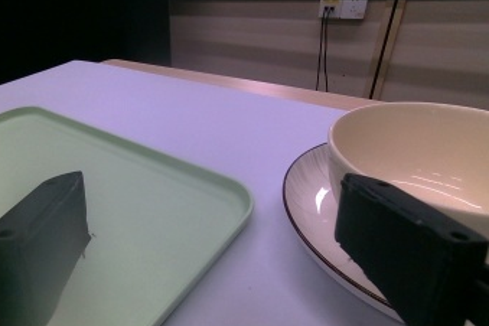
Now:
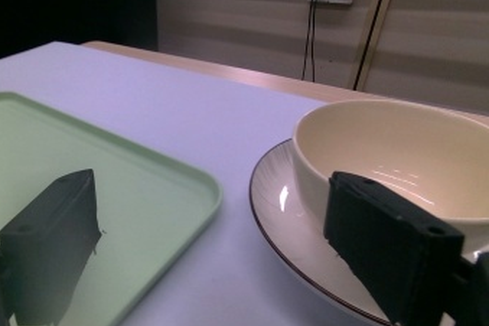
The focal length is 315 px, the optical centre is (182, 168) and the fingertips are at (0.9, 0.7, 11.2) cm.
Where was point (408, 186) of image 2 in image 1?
[451, 191]
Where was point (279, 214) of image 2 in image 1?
[313, 218]
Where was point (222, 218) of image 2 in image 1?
[254, 226]
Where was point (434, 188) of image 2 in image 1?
[481, 192]
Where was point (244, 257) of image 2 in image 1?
[281, 264]
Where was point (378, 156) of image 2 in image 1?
[416, 159]
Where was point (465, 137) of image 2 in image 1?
out of view
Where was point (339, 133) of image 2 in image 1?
[373, 136]
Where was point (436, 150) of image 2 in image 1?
[480, 152]
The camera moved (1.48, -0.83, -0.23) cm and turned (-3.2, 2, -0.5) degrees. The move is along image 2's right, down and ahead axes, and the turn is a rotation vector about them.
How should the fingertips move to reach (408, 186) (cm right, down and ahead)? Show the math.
Match in image 1: (451, 191)
Lens distortion: small
Corrected for the turn = (451, 191) rotated by (3.2, -2, 0.5) degrees = (432, 175)
Disparity in x = 432 − 408 = 24 px
Pixels from centre = 432 − 182 = 250 px
Depth = (focal length × move right − pixels from centre × move ahead) ÷ disparity = (315 × 1.48 − 250 × (-0.23)) ÷ 24 = (466.2 − (-57.5)) ÷ 24 = 523.7 ÷ 24 = 21.8 cm
Right of the camera ≈ 15.8 cm
Down from the camera ≈ 1.3 cm
Offset = (right, down, depth) − fingertips = (15.8, 1.3, 21.8) − (0.9, 0.7, 11.2) = (14.9, 0.6, 10.6) cm
Between the fingers? no
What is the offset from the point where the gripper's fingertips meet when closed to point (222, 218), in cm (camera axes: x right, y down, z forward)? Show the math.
Match in image 1: (254, 226)
Lens distortion: small
Corrected for the turn = (254, 226) rotated by (3.2, -2, 0.5) degrees = (242, 208)
Disparity in x = 242 − 222 = 20 px
Pixels from centre = 242 − 182 = 60 px
Depth = (focal length × move right − pixels from centre × move ahead) ÷ disparity = (315 × 1.48 − 60 × (-0.23)) ÷ 20 = (466.2 − (-13.8)) ÷ 20 = 480 ÷ 20 = 24.0 cm
Right of the camera = (x − centre x) × depth ÷ focal length = (222 − 182) × 24.0 ÷ 315 = 3.0 cm
Down from the camera = (y − centre y) × depth ÷ focal length = (218 − 168) × 24.0 ÷ 315 = 3.8 cm
Offset = (right, down, depth) − fingertips = (3.0, 3.8, 24.0) − (0.9, 0.7, 11.2) = (2.1, 3.1, 12.8) cm
Between the fingers? no
